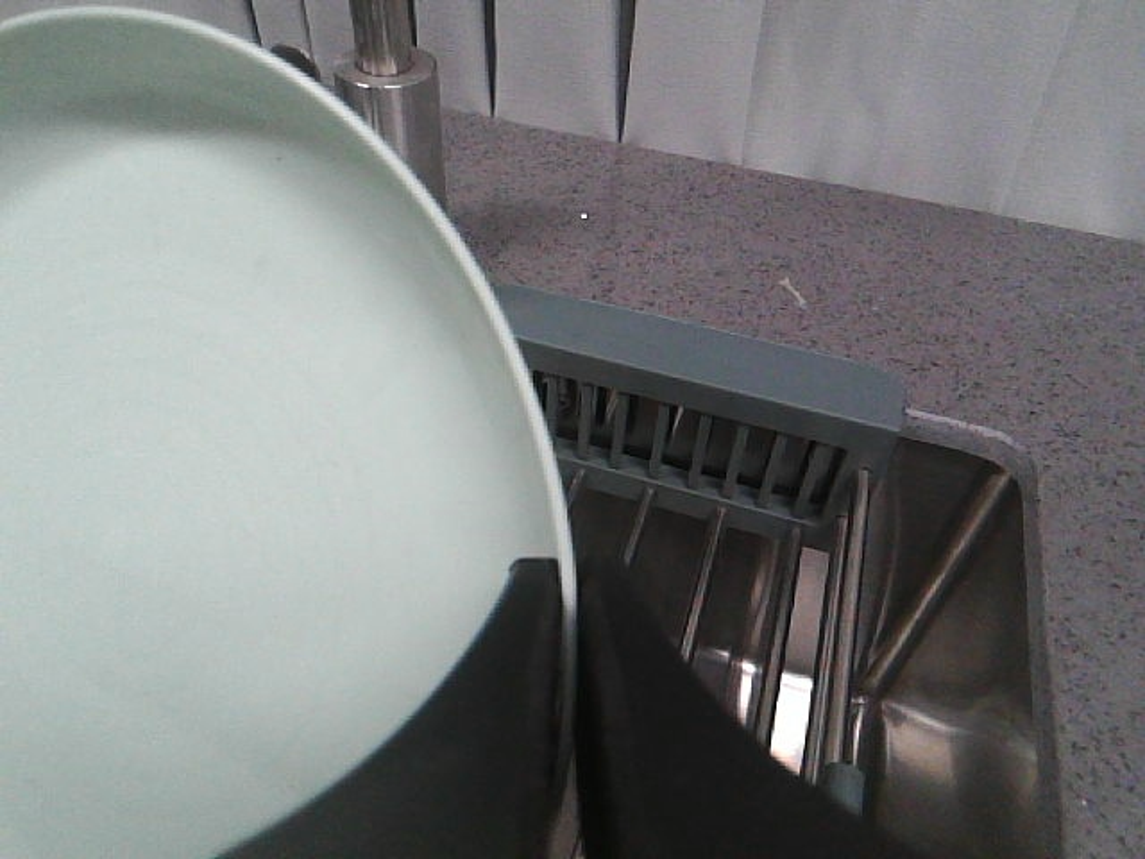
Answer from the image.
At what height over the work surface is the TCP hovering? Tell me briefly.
The fingertips are 15 centimetres off the work surface.
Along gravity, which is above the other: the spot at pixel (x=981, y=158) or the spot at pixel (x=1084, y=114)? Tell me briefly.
The one that's higher is the spot at pixel (x=1084, y=114).
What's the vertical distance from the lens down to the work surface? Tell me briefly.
The lens's height over the work surface is 26 centimetres.
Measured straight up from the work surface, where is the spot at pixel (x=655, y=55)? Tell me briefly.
The spot at pixel (x=655, y=55) is 6 centimetres above the work surface.
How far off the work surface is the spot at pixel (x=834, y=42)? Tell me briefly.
Measured up from the work surface, the spot at pixel (x=834, y=42) is at 7 centimetres.
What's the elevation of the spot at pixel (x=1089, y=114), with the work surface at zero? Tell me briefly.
Measured up from the work surface, the spot at pixel (x=1089, y=114) is at 6 centimetres.
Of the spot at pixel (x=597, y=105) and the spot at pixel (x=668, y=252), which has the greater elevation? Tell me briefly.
The one that's higher is the spot at pixel (x=597, y=105).
